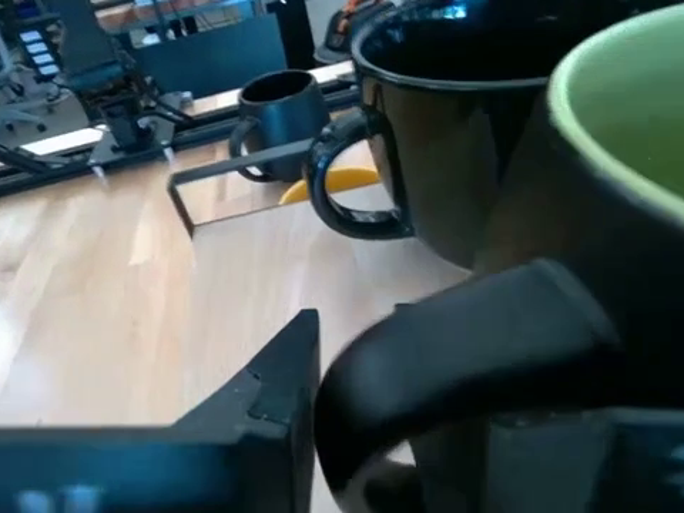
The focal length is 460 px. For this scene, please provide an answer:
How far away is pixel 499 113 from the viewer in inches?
5.49

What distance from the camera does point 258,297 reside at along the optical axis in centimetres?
21.1

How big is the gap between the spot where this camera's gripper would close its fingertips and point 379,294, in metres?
0.094

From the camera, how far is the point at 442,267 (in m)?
0.209

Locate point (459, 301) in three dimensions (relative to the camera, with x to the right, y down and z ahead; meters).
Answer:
(0.016, 0.006, 0.066)

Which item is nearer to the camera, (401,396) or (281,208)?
(401,396)

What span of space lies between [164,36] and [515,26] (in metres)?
1.989

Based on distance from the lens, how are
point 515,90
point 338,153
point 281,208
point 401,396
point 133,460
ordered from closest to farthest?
1. point 133,460
2. point 401,396
3. point 515,90
4. point 338,153
5. point 281,208

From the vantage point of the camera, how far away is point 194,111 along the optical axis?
2.547 feet

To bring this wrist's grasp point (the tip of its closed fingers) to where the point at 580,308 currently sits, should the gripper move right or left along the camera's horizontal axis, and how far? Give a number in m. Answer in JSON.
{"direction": "right", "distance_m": 0.027}

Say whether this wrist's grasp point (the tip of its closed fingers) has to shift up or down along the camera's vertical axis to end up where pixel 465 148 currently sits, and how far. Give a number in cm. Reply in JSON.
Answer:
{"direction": "up", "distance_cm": 5.2}

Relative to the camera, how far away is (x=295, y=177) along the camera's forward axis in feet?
1.767

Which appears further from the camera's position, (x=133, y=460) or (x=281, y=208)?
(x=281, y=208)

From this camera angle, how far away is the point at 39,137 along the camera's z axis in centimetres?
304.9

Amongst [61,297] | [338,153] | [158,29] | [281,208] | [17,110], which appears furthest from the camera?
[17,110]

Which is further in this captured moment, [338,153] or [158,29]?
[158,29]

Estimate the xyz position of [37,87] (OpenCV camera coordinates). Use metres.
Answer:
(-2.399, -1.334, 3.512)

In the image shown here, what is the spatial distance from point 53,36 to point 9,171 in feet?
4.820

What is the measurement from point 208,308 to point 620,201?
0.598ft

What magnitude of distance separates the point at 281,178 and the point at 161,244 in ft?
0.506

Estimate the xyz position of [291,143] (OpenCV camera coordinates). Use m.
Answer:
(-0.056, -0.123, 0.509)

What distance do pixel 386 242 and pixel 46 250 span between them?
0.489 meters

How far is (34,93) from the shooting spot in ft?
11.560

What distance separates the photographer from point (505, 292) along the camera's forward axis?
0.212 feet

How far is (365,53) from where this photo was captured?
7.15 inches

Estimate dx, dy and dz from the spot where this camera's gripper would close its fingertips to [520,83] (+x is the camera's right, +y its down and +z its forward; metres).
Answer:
(0.048, -0.068, 0.027)

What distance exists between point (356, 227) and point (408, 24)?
9.0 centimetres
